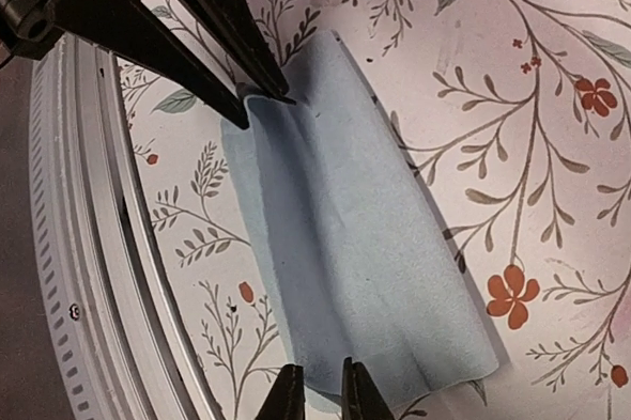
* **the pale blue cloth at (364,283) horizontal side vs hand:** Right
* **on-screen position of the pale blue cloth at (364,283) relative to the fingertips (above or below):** Above
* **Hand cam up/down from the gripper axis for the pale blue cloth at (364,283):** Up
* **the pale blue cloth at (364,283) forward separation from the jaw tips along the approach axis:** 3.0 cm
